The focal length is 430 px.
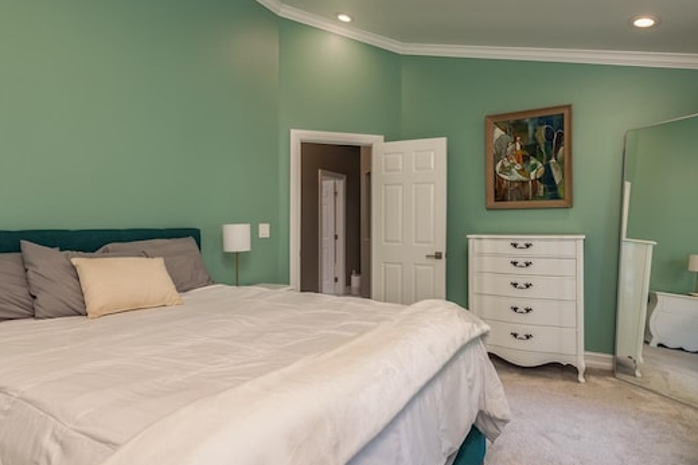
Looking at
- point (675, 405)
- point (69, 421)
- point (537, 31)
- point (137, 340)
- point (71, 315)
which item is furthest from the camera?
point (537, 31)

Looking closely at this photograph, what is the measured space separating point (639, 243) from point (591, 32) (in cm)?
166

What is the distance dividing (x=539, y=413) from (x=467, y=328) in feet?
4.63

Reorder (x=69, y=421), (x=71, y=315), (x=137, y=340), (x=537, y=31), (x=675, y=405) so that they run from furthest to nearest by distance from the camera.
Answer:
(x=537, y=31)
(x=675, y=405)
(x=71, y=315)
(x=137, y=340)
(x=69, y=421)

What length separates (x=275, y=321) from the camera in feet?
5.77

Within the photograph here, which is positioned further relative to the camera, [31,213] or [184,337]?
[31,213]

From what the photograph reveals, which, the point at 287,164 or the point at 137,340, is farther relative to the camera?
the point at 287,164

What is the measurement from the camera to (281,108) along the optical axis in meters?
3.57

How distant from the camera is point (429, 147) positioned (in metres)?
3.72

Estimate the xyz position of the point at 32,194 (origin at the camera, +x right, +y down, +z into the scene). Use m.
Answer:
(-1.52, -0.19, 2.14)

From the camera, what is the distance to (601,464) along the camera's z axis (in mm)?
2072

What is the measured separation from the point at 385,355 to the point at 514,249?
2493mm

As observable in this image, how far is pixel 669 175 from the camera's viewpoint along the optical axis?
296 centimetres

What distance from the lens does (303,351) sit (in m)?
1.36

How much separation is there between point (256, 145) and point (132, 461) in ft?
9.44

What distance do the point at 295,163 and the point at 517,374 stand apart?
251 cm

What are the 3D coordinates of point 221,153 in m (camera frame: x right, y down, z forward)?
(-0.91, -0.57, 3.11)

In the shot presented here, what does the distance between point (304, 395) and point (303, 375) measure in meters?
0.10

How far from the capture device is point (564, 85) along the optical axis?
359cm

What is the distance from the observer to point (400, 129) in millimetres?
4221

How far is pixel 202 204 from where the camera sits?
2992mm

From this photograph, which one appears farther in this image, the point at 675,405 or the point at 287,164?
the point at 287,164

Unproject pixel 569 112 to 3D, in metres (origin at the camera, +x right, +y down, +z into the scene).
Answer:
(1.88, -1.03, 3.53)
